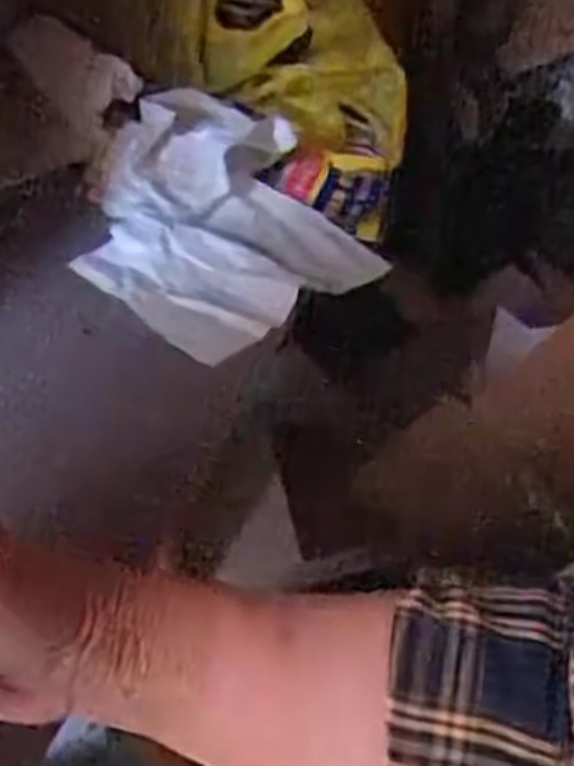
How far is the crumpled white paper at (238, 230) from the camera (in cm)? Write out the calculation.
Edges: (138, 100), (378, 279)
True span ≈ 19.6 cm
Apparent span = √((378 − 138)² + (279 − 100)²) = 299 px
Focal length ≈ 1020 px
Distance = focal length × true span ÷ apparent span = 1020 × 19.6 ÷ 299 = 66.9 cm
